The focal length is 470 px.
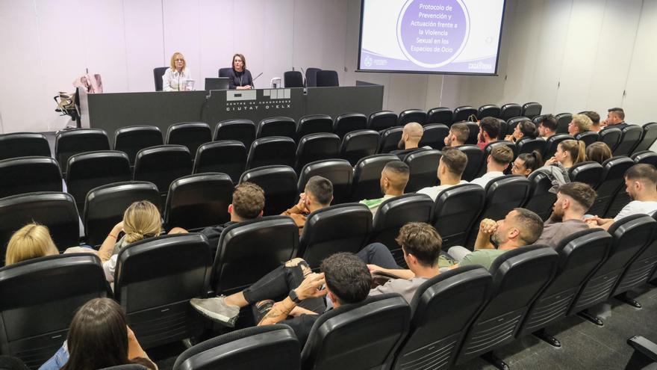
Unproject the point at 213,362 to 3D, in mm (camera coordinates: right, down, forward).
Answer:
(-346, 534, 1420)

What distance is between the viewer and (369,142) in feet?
17.3

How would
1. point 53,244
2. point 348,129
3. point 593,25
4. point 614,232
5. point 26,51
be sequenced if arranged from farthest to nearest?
point 593,25, point 26,51, point 348,129, point 614,232, point 53,244

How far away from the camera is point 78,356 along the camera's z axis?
1508 mm

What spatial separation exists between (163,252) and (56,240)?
1260 mm

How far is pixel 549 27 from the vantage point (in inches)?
400

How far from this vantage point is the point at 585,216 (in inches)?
146

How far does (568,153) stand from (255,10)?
7.21m

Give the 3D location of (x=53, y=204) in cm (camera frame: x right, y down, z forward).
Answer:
(-163, 12, 279)

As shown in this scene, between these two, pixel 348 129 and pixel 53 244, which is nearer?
pixel 53 244

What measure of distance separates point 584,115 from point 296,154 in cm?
419

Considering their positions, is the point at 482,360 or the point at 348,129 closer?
the point at 482,360

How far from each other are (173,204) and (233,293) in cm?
91

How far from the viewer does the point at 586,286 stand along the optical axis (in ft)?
9.71

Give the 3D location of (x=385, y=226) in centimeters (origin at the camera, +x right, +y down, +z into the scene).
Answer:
(36, 27, 299)

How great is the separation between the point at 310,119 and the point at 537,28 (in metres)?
6.99

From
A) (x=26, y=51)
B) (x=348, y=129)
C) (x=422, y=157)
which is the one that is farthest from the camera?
(x=26, y=51)

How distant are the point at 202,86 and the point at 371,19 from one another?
3.65m

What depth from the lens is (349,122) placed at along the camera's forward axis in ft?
20.6

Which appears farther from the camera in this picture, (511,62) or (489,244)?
(511,62)

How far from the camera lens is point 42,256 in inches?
85.5

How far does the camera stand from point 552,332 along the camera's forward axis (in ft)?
10.4

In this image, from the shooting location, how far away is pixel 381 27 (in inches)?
350
